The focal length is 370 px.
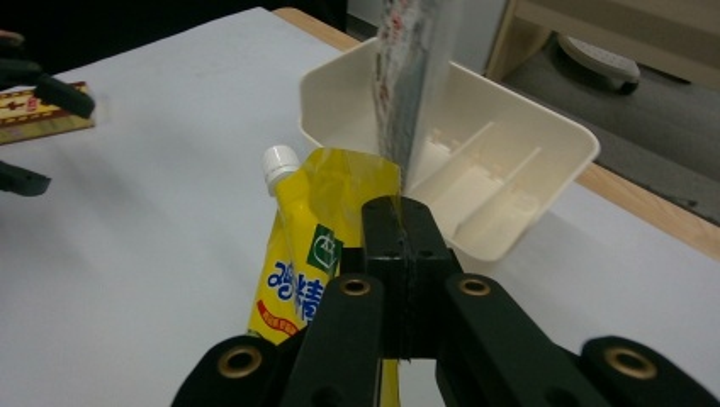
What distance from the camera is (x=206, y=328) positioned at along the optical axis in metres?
0.274

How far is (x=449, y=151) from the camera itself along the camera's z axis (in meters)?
0.400

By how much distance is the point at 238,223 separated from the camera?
336 mm

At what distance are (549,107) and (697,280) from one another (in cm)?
133.8

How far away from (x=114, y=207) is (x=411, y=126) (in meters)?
0.284

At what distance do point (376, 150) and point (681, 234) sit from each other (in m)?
0.323

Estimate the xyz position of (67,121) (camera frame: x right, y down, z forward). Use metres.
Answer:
(-0.316, -0.090, 0.396)

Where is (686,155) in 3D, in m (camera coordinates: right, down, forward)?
(1.184, -0.177, 1.318)

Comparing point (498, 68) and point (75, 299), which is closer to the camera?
point (75, 299)

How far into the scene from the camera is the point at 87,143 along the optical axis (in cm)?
39.4

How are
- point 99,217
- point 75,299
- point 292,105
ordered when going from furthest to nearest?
point 292,105
point 99,217
point 75,299

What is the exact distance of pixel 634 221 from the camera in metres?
0.354

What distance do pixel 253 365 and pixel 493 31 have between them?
156.7 centimetres

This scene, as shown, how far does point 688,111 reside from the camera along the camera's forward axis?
148.7 centimetres

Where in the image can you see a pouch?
(304, 275)

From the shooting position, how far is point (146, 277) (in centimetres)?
29.8

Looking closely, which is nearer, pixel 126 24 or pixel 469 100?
pixel 469 100

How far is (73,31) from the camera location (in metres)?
1.204
